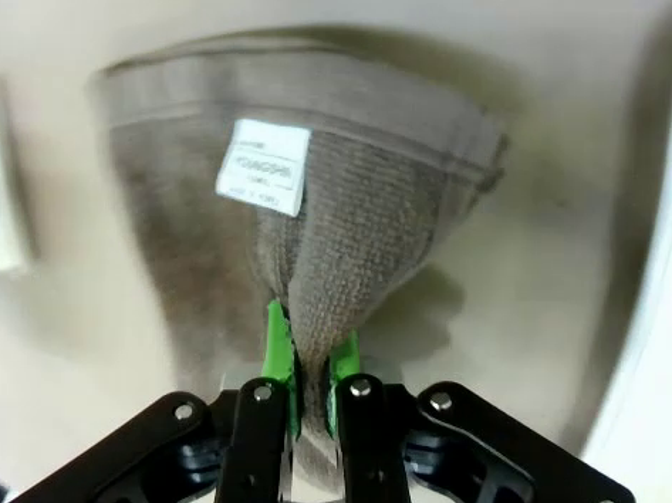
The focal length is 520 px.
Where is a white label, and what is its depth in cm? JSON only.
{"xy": [267, 168], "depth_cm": 13.5}
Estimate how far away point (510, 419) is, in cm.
8.9
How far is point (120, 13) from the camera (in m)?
0.192
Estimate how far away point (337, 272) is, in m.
0.125
